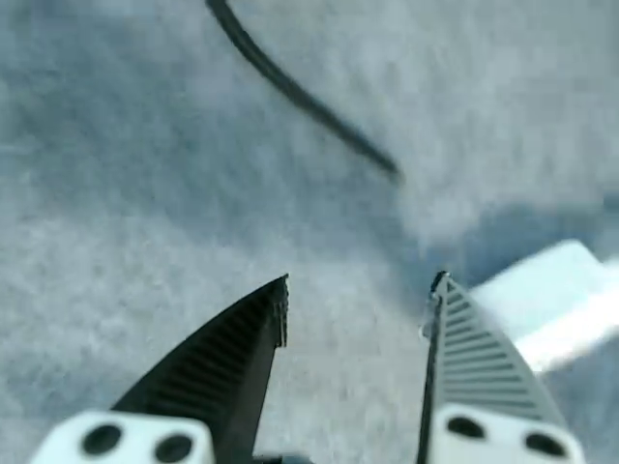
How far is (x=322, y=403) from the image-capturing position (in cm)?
16.7

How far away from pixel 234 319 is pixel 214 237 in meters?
0.046

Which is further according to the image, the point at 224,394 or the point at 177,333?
the point at 177,333

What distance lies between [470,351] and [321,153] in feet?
0.240

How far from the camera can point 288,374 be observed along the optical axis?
0.539 ft

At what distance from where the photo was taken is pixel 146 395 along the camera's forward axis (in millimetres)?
85

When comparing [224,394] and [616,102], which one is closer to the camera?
[224,394]

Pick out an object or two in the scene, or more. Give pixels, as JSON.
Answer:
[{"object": "white block", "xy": [542, 296]}]

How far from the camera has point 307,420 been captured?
6.71 inches

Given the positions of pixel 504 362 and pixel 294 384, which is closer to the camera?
pixel 504 362

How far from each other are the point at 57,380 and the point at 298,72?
152 millimetres

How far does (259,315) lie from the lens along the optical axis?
11.5 cm

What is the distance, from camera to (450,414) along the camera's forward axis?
0.078 meters

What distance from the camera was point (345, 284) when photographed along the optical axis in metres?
0.153

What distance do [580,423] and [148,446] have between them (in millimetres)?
160

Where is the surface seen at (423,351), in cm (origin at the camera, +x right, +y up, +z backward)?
(4.1, -4.4, -15.8)

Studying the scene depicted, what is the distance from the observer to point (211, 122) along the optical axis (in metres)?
0.139

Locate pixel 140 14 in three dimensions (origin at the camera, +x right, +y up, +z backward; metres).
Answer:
(-0.050, 0.064, -0.130)
